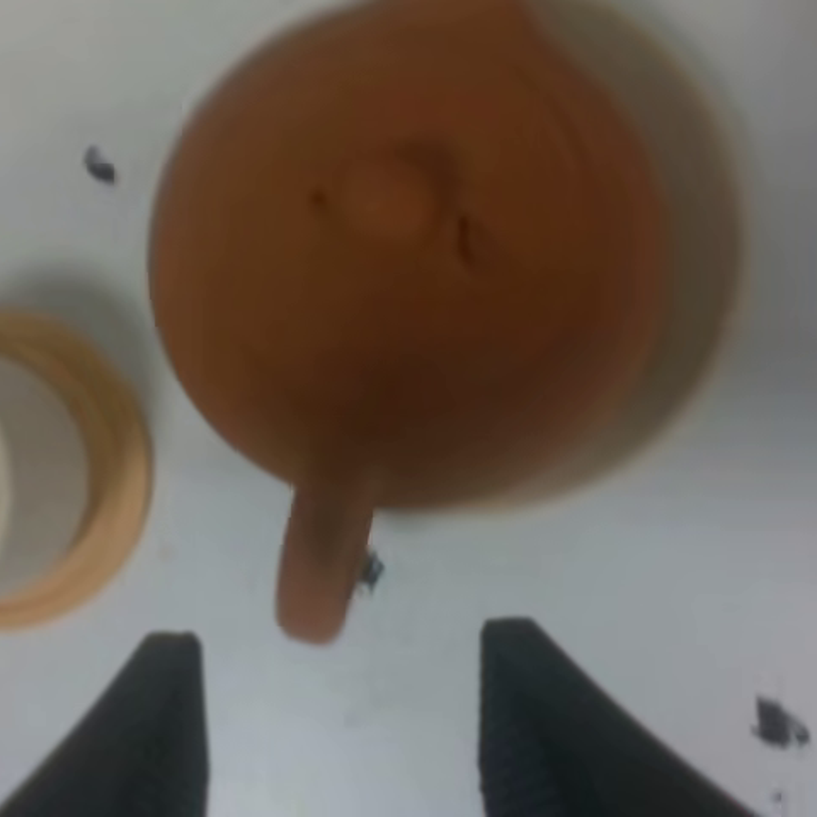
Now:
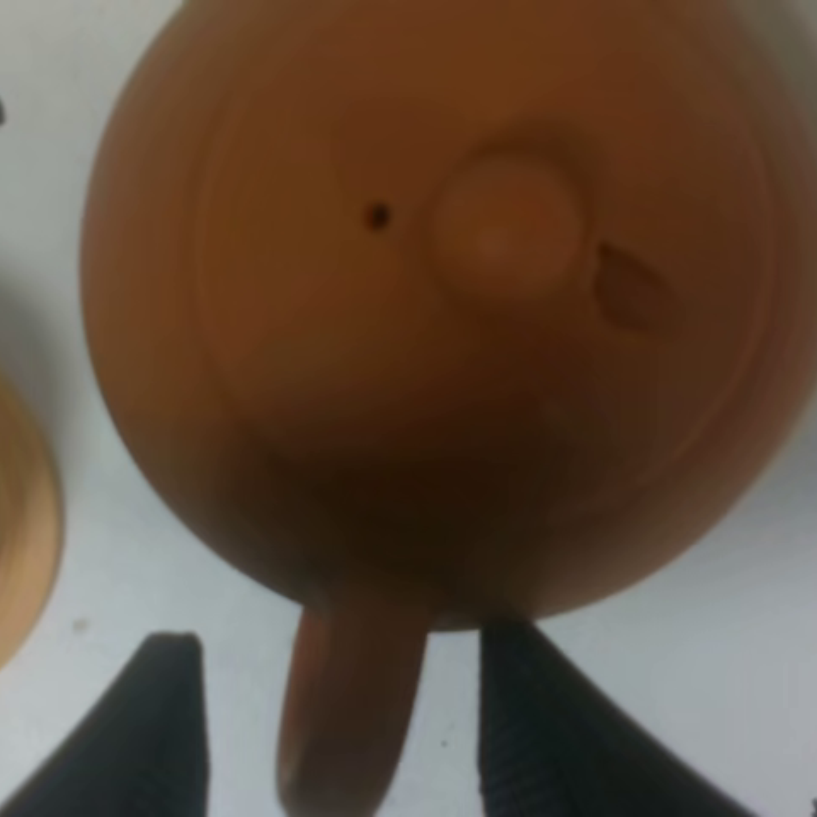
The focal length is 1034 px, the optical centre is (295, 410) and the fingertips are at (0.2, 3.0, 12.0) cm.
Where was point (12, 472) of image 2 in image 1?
[116, 435]
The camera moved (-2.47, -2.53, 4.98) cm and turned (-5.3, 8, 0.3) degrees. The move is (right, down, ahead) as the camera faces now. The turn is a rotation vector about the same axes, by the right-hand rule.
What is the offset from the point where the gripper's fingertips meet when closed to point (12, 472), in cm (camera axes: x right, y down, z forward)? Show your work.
Match in image 1: (116, 435)
Lens distortion: small
Without the rotation = (116, 435) rotated by (5.3, -8, -0.3) degrees = (-38, 340)
Parallax in y = 340 - 472 = -132 px
Pixels from centre = 340 - 410 = -70 px
Depth = (focal length * move down - pixels from centre * move ahead) / parallax = (1034 * (-2.53) - (-70) * 4.98) / (-132) = (-2616.02 - (-348.6)) / (-132) = -2267.42 / (-132) = 17.2 cm
Right of the camera = (x - centre x) * depth / focal length = (12 - 295) * 17.2 / 1034 = -4.7 cm
Down from the camera = (y - centre y) * depth / focal length = (472 - 410) * 17.2 / 1034 = 1.0 cm
From the fingertips = (right, down, depth) - fingertips = (-4.7, 1.0, 17.2) - (0.2, 3.0, 12.0) = (-4.9, -2.0, 5.2) cm
Between the fingers? no
